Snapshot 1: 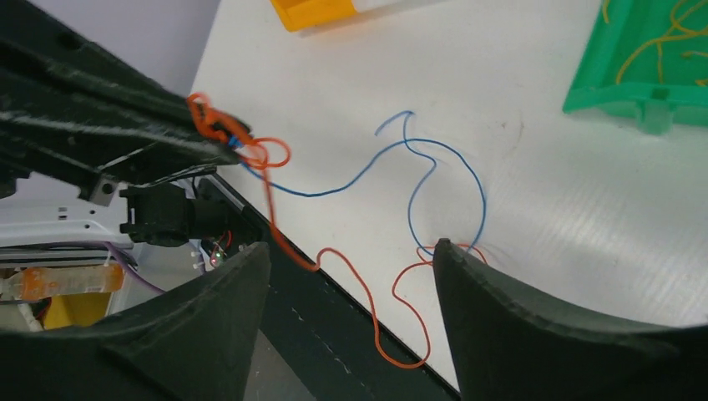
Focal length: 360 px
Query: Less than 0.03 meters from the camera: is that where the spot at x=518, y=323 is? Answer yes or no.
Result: no
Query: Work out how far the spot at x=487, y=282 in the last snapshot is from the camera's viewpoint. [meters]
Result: ~0.095 meters
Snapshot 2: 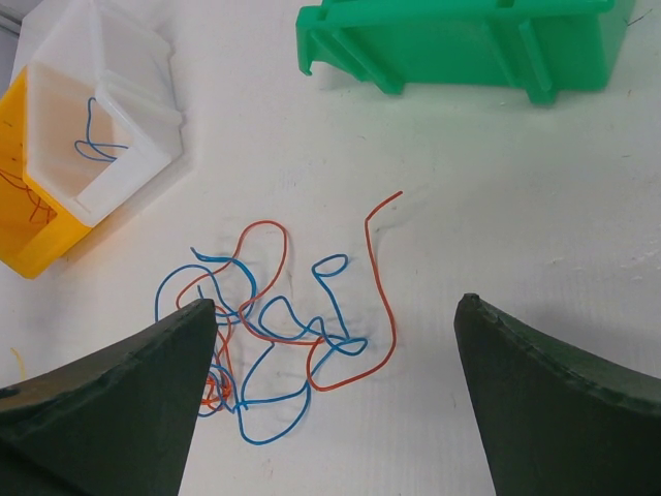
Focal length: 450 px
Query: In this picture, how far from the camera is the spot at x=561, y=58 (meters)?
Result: ~0.185 meters
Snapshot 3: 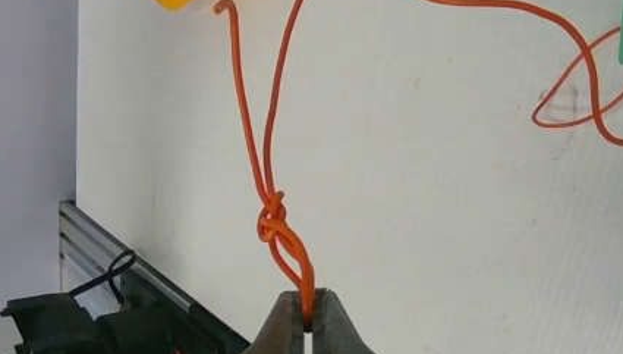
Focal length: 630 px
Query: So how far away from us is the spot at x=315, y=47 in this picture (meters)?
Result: ~0.423 meters
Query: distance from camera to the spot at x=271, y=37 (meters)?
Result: ~0.459 meters
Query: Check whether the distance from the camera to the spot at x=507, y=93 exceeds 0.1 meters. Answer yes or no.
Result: yes
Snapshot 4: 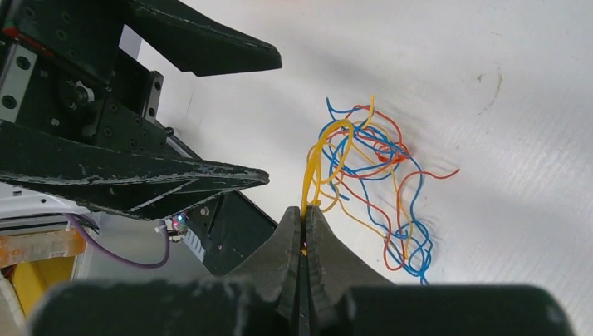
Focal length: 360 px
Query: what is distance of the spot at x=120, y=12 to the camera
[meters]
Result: ~0.198 meters
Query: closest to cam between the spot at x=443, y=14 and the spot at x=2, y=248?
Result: the spot at x=443, y=14
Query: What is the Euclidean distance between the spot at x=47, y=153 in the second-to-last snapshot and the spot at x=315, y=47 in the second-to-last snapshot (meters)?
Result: ~0.516 meters
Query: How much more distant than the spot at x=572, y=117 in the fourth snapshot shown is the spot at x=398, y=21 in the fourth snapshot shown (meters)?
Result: ~0.089 meters
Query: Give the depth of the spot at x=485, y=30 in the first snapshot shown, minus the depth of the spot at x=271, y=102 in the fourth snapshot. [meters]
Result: -0.114 meters
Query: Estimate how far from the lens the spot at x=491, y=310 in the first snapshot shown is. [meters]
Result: ~0.088 meters
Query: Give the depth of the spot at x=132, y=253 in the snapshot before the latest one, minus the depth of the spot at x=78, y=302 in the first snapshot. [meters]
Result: -1.868 meters
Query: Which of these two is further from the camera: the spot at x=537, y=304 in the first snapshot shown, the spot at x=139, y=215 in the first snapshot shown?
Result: the spot at x=139, y=215 in the first snapshot shown
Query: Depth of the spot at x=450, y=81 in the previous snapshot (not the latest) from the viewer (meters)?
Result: ~0.341 meters
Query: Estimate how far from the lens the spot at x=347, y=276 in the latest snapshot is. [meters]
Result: ~0.076 meters
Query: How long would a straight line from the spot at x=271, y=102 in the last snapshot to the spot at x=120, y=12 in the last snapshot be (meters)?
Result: ~0.265 meters
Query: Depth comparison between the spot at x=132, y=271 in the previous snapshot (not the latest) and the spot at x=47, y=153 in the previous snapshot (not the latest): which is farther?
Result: the spot at x=47, y=153 in the previous snapshot (not the latest)
